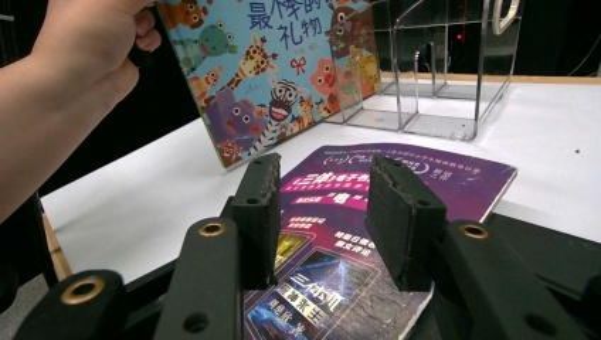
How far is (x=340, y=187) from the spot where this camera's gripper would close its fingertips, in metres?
0.124

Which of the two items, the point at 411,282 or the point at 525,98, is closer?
the point at 411,282

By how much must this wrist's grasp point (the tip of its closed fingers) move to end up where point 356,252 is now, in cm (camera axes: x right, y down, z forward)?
(2.3, 4.0, 6.0)

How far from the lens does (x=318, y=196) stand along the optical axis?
237mm

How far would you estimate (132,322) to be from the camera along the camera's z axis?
6.1 cm

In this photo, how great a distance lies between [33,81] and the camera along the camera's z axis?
234 mm

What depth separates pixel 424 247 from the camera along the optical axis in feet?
0.256

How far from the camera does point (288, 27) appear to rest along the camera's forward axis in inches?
14.89

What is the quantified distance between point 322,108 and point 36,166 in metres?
0.318

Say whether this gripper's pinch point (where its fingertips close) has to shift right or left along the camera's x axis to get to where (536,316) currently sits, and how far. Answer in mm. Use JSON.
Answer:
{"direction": "right", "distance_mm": 29}

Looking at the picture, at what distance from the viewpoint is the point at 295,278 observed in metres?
0.169

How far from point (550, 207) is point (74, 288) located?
0.280m

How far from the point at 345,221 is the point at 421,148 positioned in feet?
0.321

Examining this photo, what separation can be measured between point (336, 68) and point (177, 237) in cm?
27.0

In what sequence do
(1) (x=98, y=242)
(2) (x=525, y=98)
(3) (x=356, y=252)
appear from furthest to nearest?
(2) (x=525, y=98) > (1) (x=98, y=242) > (3) (x=356, y=252)

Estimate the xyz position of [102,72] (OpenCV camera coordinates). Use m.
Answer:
(-0.170, -0.084, 0.264)

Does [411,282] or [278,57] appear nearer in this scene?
[411,282]

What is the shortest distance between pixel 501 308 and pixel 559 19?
1.689m

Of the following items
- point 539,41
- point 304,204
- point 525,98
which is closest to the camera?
point 304,204

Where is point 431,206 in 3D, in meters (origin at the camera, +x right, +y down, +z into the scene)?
(0.032, 0.009, 0.075)

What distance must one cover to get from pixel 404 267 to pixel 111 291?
0.067 m

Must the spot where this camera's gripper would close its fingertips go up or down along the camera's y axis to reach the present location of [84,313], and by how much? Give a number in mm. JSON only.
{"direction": "down", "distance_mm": 17}

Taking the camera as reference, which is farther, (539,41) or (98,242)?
(539,41)

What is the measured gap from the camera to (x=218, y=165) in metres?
0.403

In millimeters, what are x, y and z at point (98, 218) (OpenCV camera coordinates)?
(-237, 58, 361)

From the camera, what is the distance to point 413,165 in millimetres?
229

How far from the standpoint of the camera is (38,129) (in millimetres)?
240
